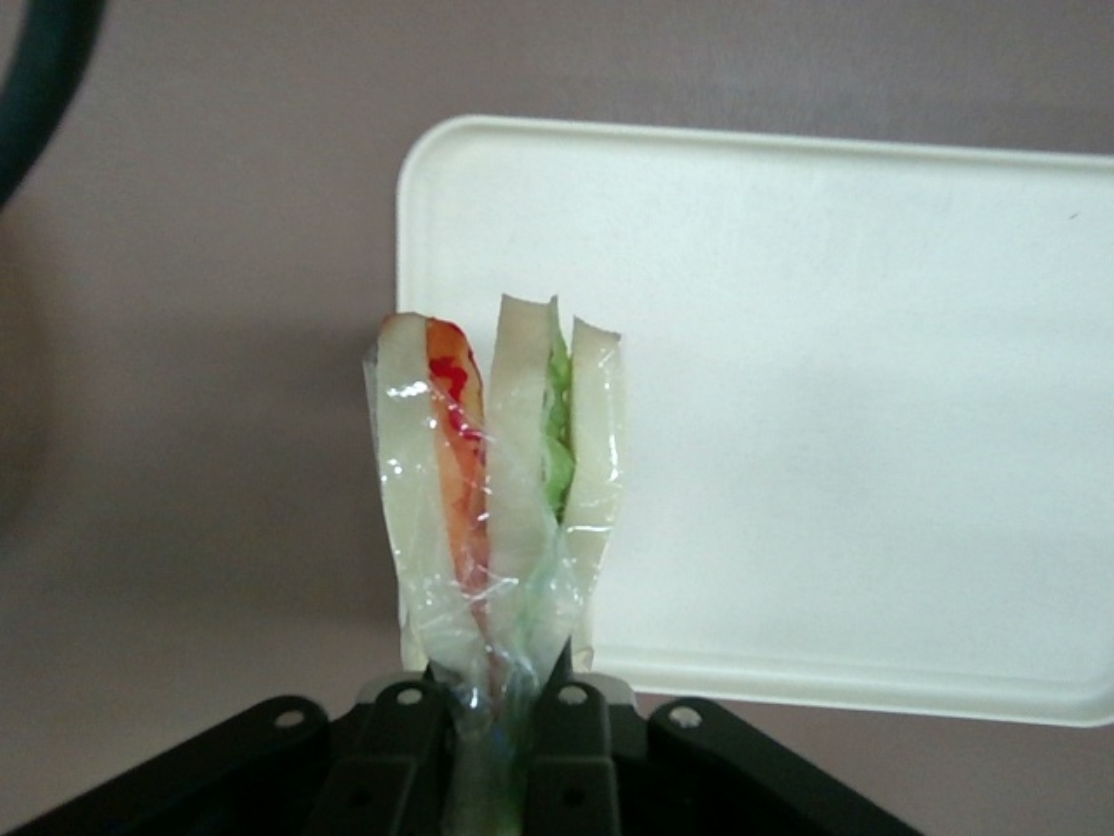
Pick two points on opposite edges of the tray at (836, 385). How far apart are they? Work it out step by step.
Physical size ~ 27.3 cm
Opposite edges: (739, 699), (776, 136)
Apparent size = sqrt((776 - 739)**2 + (699 - 136)**2) = 564 px
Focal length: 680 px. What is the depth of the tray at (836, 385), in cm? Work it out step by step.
Distance from the camera = focal length * physical size / apparent size = 680 * 27.3 / 564 = 32.9 cm
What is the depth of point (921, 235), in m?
0.287
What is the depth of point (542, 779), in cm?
8.9
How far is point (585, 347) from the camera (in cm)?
16.3
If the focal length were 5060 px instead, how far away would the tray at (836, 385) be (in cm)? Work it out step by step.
Distance from the camera = focal length * physical size / apparent size = 5060 * 27.3 / 564 = 244.9 cm
